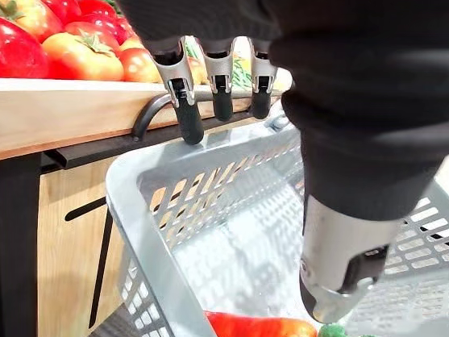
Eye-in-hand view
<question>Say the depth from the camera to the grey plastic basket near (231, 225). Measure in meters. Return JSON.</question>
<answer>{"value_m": 0.344}</answer>
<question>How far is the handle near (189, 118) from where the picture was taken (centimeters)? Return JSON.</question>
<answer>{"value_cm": 14.4}</answer>
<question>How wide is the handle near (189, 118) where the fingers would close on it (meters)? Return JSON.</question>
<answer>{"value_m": 0.013}</answer>
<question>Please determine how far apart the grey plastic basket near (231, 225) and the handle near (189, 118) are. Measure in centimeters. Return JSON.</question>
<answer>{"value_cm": 22.6}</answer>
